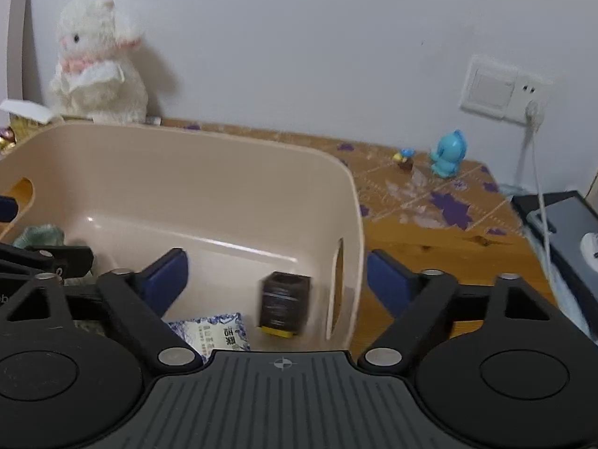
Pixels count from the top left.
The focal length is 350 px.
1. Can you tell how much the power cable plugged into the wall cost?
No, I can't tell its price.
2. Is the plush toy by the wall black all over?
No, the plush toy by the wall is white.
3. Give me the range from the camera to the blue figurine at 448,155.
18.7 inches.
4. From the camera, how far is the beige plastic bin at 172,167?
12.3 inches.
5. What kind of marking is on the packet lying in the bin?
The packet has a blue pattern printed on a white background.
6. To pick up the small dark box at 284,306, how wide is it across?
1.4 inches.
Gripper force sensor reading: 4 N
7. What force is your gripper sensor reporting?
4 N
